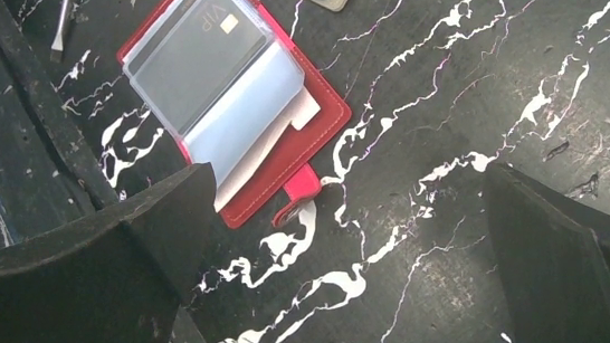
the dark VIP card near (206, 44), width
Use m.

0.087 m.

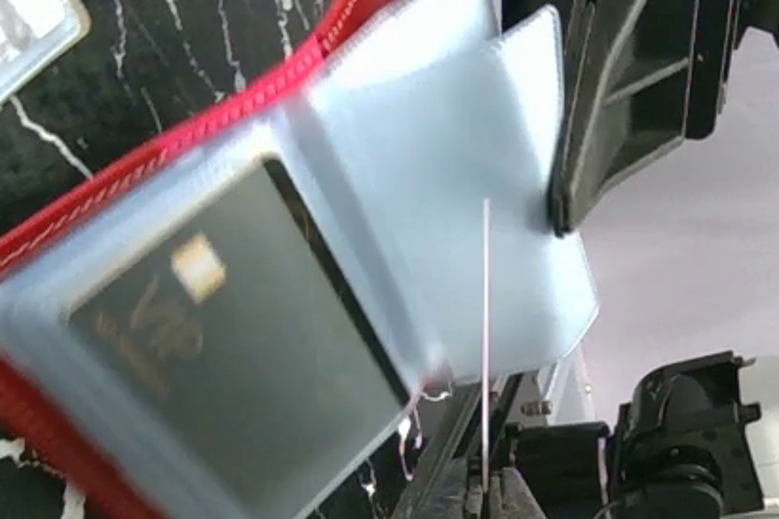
the dark grey card near (228, 327), width
Use m.

0.053 m.

